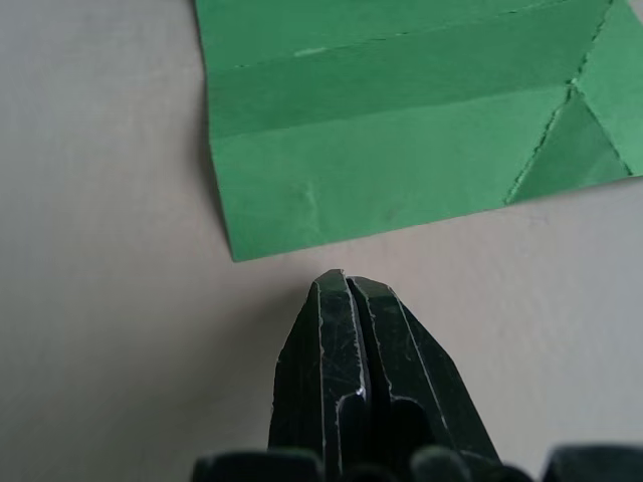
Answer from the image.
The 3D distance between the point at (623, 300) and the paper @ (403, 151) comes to 7.6 cm.
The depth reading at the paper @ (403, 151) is 11.8 cm.
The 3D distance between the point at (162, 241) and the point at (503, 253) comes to 10.0 cm.
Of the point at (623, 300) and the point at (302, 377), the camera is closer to the point at (302, 377).
